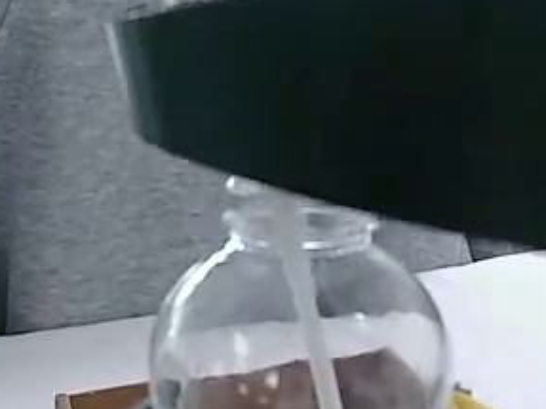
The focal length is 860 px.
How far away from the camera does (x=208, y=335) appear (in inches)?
4.31

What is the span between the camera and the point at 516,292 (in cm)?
54.9

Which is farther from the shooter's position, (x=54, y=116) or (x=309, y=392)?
(x=54, y=116)

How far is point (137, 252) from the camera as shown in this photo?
0.528 m

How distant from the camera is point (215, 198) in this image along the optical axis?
1.758 feet

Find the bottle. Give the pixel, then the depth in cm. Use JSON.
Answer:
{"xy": [299, 352], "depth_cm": 10.4}

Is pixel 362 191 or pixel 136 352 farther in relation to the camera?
pixel 136 352

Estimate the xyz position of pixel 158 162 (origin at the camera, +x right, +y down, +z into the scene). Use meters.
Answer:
(-0.068, -0.025, 0.513)

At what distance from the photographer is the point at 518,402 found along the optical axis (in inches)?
16.96

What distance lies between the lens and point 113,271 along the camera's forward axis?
528 millimetres

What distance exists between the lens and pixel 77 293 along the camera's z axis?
0.529 meters

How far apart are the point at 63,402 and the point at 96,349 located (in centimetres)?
13.5

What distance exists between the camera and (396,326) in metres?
0.108

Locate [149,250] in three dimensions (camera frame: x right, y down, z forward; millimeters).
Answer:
(-76, 28, 530)

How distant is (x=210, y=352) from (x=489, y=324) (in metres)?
0.427

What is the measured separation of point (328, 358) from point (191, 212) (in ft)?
1.418

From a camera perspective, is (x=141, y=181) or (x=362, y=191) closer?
(x=362, y=191)

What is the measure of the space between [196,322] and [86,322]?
1.448 feet
